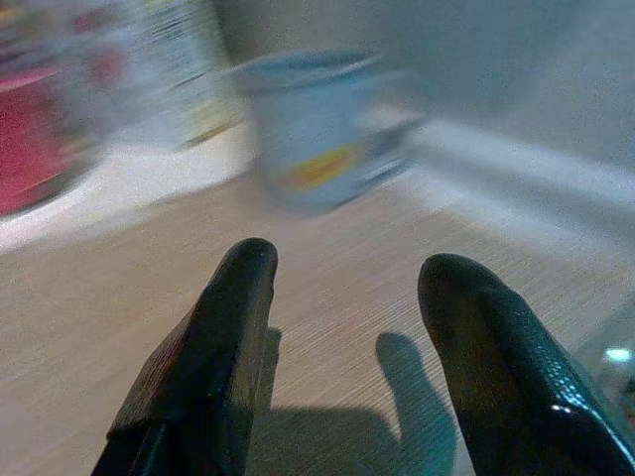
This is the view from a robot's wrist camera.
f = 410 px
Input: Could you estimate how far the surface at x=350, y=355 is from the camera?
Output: Approx. 14.8 centimetres.
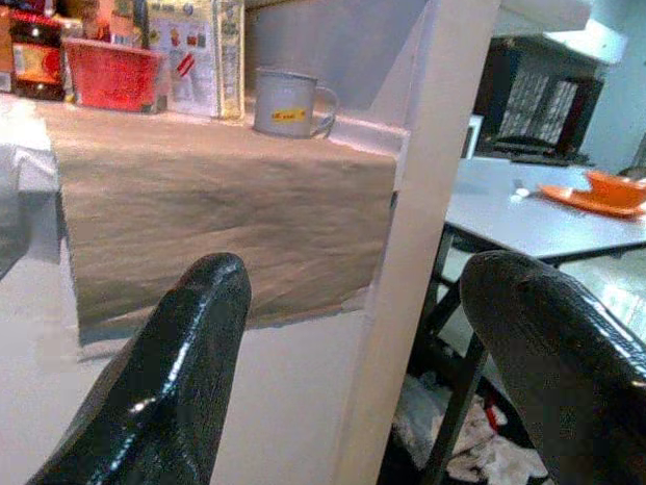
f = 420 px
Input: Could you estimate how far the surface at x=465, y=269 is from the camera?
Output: Approx. 10.2 centimetres.
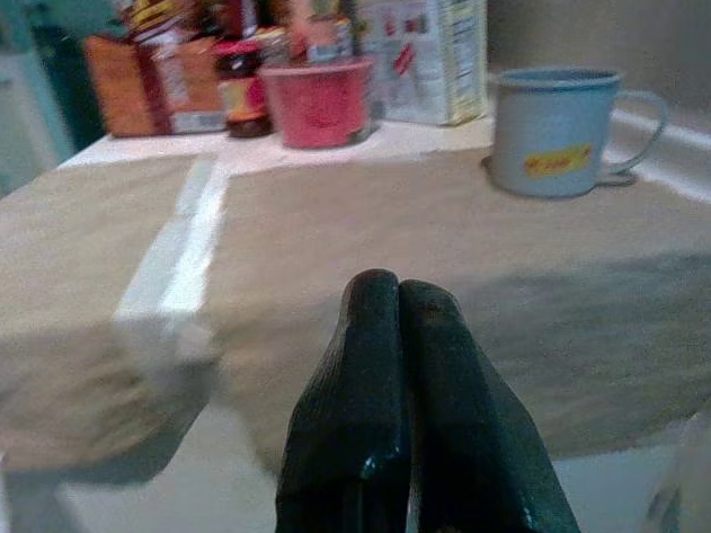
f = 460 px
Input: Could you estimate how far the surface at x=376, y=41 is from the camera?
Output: Approx. 55.4 centimetres.
